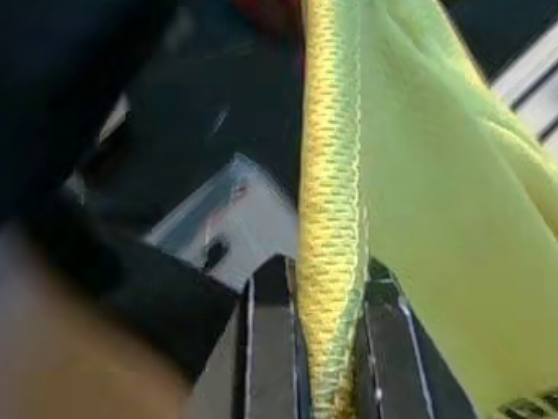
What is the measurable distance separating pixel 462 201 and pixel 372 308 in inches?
2.57

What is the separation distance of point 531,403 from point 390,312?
9.6 centimetres

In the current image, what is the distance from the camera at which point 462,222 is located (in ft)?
0.47

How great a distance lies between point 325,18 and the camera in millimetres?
112

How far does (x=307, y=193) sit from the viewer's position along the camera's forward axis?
0.09m

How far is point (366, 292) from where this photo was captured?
8.7 centimetres

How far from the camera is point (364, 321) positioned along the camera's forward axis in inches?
3.26

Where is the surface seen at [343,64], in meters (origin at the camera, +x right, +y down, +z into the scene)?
(0.010, -0.023, 0.104)

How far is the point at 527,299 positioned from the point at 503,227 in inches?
0.71

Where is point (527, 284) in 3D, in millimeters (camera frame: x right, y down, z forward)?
(54, 16, 147)

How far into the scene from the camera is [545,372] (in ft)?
0.51

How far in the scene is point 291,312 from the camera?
8.4 centimetres

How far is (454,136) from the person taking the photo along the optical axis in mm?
139

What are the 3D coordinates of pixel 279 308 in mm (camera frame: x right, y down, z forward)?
(0, 13, 84)

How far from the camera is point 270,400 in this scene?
7.3 cm
